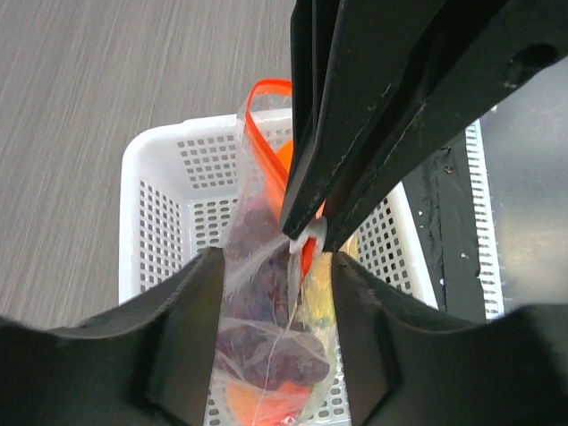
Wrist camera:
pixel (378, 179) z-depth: 9 cm
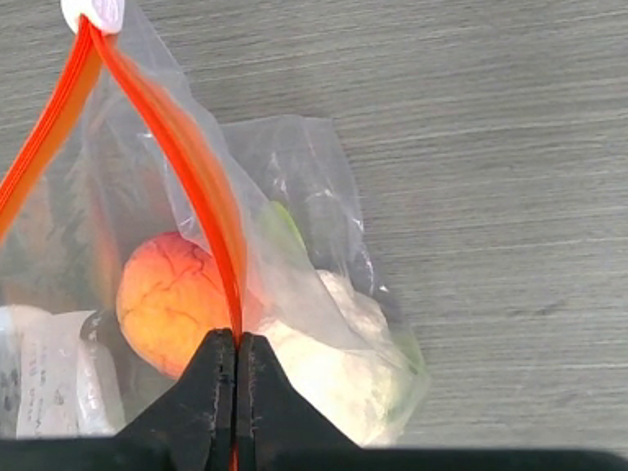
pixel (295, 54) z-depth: 37 cm
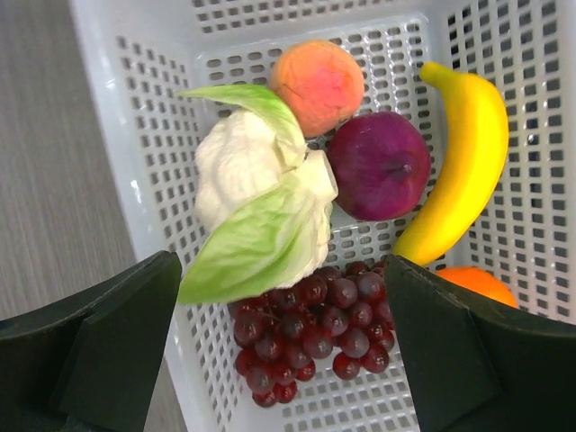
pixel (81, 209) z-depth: 28 cm
